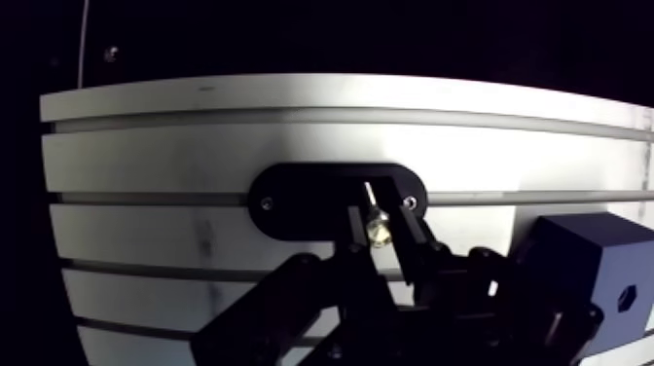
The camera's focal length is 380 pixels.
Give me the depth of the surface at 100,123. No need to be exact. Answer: Looks like 22 centimeters.
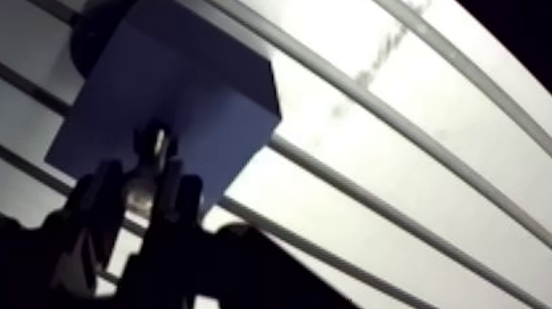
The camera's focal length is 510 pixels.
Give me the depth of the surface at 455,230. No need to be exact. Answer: Looks like 33 centimeters.
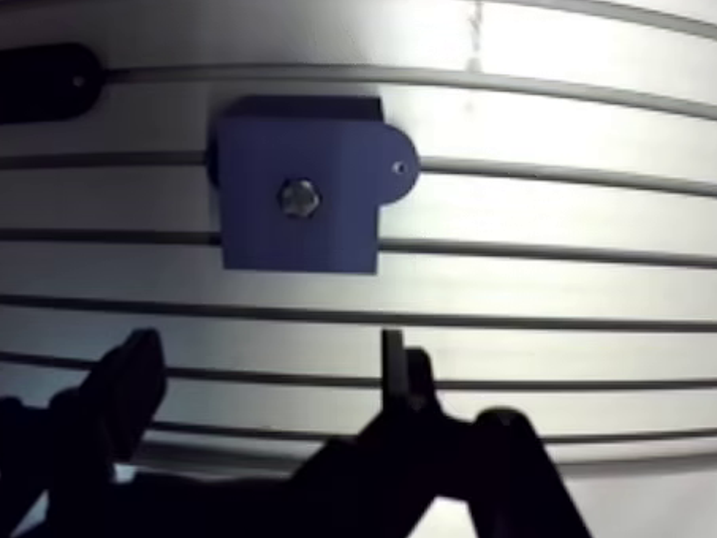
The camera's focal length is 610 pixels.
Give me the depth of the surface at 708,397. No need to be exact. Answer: Looks like 40 centimeters.
